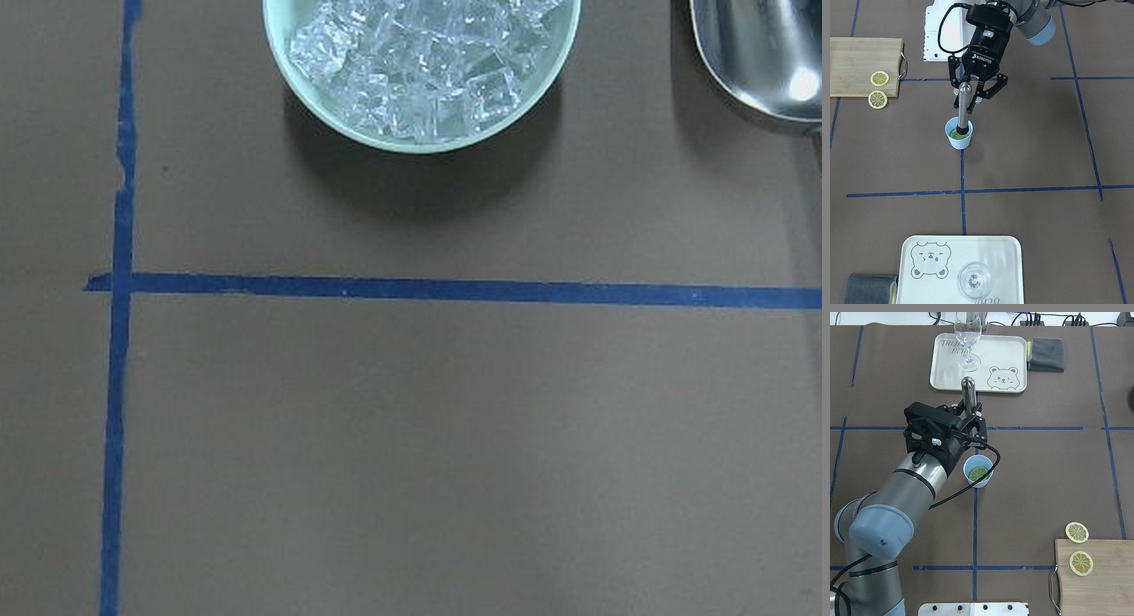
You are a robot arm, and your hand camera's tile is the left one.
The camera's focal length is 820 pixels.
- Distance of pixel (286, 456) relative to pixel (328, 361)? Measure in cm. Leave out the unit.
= 5.1
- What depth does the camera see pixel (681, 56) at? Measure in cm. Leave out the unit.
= 38.0
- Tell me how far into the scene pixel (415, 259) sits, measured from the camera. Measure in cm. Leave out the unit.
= 40.0
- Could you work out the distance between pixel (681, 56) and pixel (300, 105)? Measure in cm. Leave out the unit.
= 18.8
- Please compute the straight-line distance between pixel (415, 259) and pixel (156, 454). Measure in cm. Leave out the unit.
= 16.2
